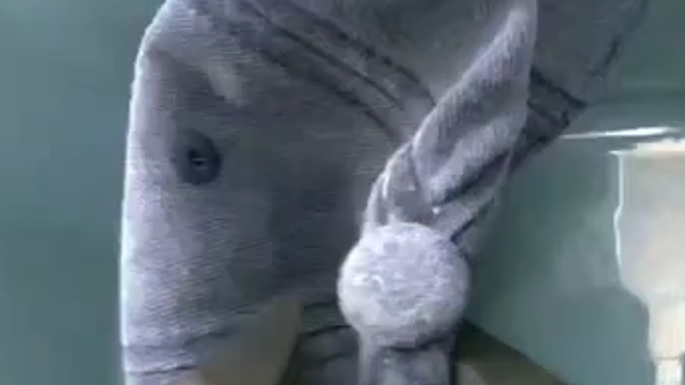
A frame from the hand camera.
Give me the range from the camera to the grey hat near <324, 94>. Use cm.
9.9 cm.
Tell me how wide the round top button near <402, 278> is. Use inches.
0.6 in.
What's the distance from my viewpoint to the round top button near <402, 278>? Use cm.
7.8 cm.
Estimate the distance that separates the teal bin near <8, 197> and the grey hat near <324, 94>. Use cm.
13.7 cm.
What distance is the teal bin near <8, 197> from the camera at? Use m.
0.198 m.
